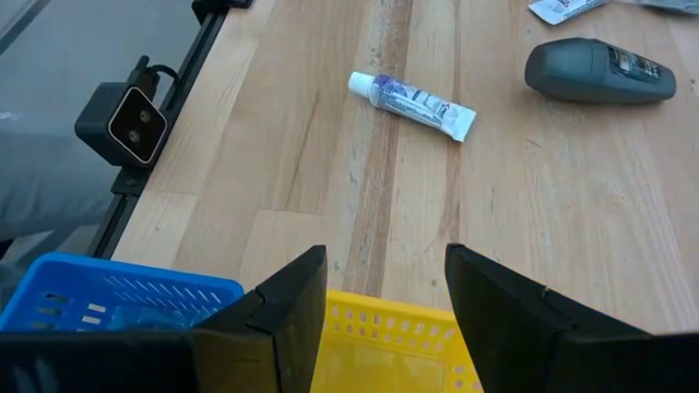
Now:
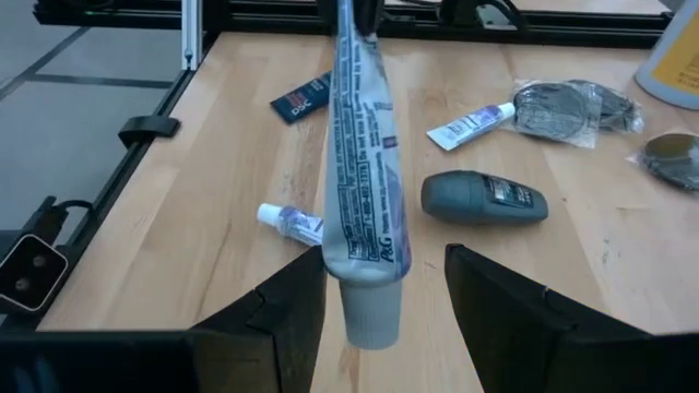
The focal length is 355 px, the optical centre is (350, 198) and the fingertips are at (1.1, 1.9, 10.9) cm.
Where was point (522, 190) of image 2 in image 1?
[649, 63]
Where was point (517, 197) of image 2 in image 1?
[643, 69]
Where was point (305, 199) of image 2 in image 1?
[394, 72]
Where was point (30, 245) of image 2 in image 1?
[135, 98]
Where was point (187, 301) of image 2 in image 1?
[280, 172]
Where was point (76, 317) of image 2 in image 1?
[179, 180]
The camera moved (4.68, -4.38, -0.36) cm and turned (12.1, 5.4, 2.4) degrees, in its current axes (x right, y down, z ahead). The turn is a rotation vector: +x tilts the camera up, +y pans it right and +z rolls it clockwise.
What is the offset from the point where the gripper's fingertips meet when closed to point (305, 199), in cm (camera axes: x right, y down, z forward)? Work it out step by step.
Same point in image 1: (394, 72)
Lens distortion: small
With the camera's turn undone = (394, 72) rotated by (-12.1, -5.4, -2.4) degrees = (355, 151)
Parallax in x = 355 - 305 = 50 px
Pixels from centre = 355 - 350 = 5 px
Depth = (focal length × move right - pixels from centre × move ahead) / parallax = (355 × 4.68 - 5 × (-0.36)) / 50 = (1661.4 - (-1.8)) / 50 = 1663.2 / 50 = 33.3 cm
Right of the camera = (x - centre x) × depth / focal length = (305 - 350) × 33.3 / 355 = -4.2 cm
Down from the camera = (y - centre y) × depth / focal length = (199 - 198) × 33.3 / 355 = 0.1 cm
From the fingertips = (right, down, depth) - fingertips = (-4.2, 0.1, 33.3) - (1.1, 1.9, 10.9) = (-5.3, -1.8, 22.4) cm
Is that point where the fingertips would close? no
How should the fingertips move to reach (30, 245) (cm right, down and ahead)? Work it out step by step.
Same point in image 1: (135, 98)
Lens distortion: small
With the camera's turn undone = (135, 98) rotated by (-12.1, -5.4, -2.4) degrees = (92, 182)
Parallax in y = 182 - 245 = -63 px
Pixels from centre = 182 - 198 = -16 px
Depth = (focal length × move down - pixels from centre × move ahead) / parallax = (355 × (-4.38) - (-16) × (-0.36)) / (-63) = (-1554.9 - 5.76) / (-63) = -1560.66 / (-63) = 24.8 cm
Right of the camera ≈ -22.7 cm
Down from the camera ≈ 3.3 cm
From the fingertips = (right, down, depth) - fingertips = (-22.7, 3.3, 24.8) - (1.1, 1.9, 10.9) = (-23.8, 1.4, 13.9) cm
Is that point where the fingertips would close? no
